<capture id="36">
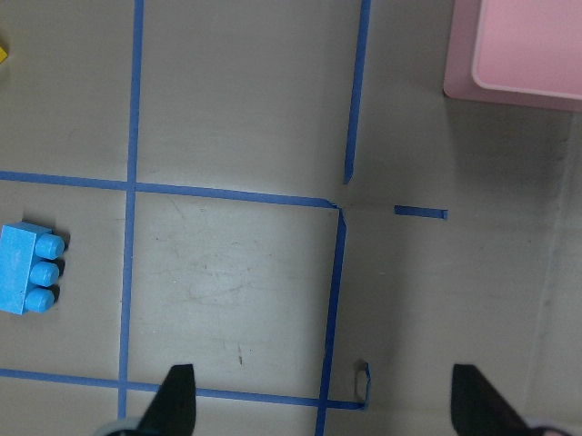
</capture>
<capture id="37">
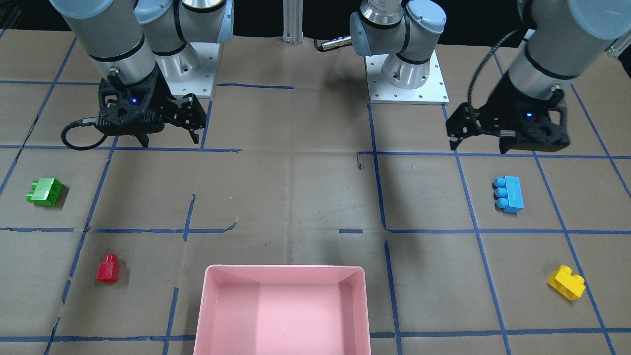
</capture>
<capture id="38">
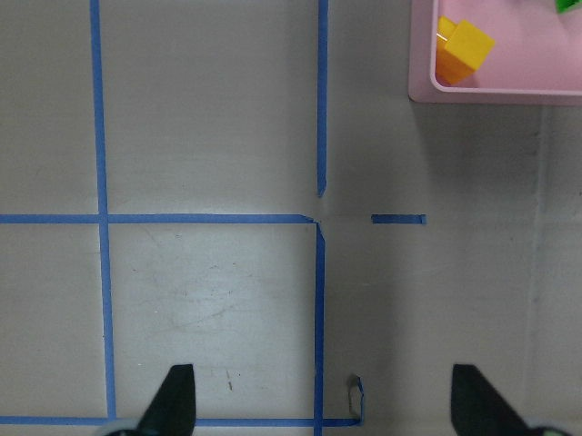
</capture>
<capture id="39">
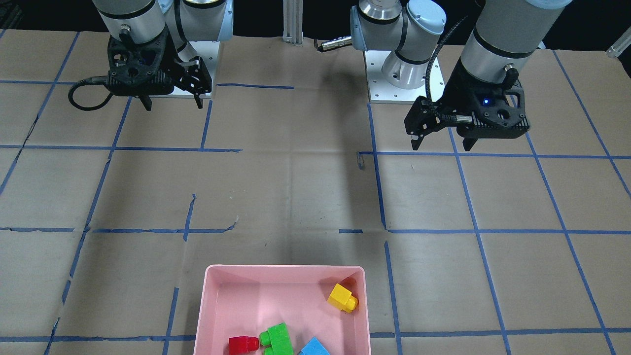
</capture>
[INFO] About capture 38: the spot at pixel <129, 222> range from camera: 46 cm
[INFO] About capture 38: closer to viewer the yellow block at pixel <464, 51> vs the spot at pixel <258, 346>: the yellow block at pixel <464, 51>
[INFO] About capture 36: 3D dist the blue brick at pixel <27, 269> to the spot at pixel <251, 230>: 23 cm
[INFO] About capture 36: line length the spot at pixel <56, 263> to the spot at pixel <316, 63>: 35 cm
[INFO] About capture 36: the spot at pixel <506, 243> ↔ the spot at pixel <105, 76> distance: 45 cm
